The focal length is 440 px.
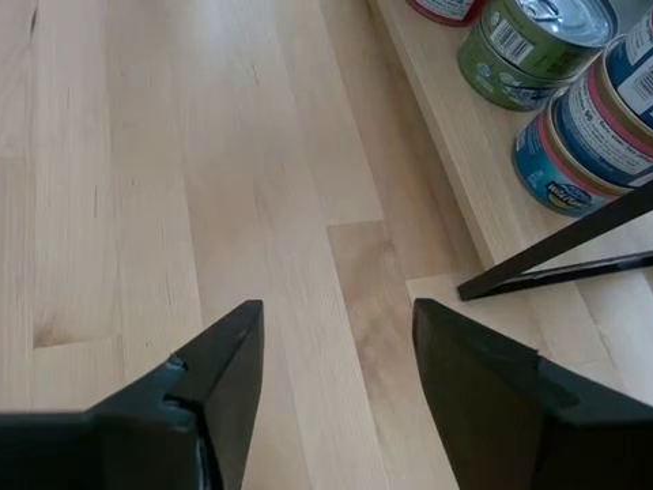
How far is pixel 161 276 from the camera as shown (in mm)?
270

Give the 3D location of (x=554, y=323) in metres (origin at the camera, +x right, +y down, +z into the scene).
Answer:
(0.164, 0.057, 0.329)

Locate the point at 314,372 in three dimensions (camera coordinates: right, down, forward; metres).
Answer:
(-0.007, 0.078, 0.272)

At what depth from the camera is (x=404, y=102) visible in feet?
1.256

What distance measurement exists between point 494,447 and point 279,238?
240 mm

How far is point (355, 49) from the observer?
0.394 m

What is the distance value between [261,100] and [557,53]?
208 millimetres

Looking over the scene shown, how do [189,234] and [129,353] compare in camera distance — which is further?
[189,234]

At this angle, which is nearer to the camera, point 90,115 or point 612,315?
point 90,115

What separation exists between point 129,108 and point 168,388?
0.998 feet

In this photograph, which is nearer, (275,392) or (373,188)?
(275,392)

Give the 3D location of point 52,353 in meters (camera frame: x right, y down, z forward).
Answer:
(-0.154, 0.061, 0.237)

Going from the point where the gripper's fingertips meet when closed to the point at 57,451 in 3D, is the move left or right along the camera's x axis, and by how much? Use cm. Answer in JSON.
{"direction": "left", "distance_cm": 2.4}

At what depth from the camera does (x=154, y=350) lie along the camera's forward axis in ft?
0.827

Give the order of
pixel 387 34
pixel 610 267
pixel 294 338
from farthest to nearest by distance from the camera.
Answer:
pixel 387 34, pixel 610 267, pixel 294 338

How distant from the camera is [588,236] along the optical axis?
22.1cm

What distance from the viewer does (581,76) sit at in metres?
0.274

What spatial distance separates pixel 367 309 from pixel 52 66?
0.950 ft

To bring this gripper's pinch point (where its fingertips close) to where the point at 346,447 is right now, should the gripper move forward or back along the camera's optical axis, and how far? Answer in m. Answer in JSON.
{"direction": "forward", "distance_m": 0.150}

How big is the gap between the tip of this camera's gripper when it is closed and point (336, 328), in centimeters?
18.1

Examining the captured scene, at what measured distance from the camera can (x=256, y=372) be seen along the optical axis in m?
0.092

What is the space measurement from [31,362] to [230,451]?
219mm

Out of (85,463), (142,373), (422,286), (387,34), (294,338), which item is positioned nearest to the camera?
(85,463)

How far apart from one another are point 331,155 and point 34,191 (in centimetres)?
20.7

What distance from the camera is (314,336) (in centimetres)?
28.1

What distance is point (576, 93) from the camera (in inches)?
10.78

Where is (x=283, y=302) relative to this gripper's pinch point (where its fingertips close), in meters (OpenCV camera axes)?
(-0.031, 0.019, 0.175)
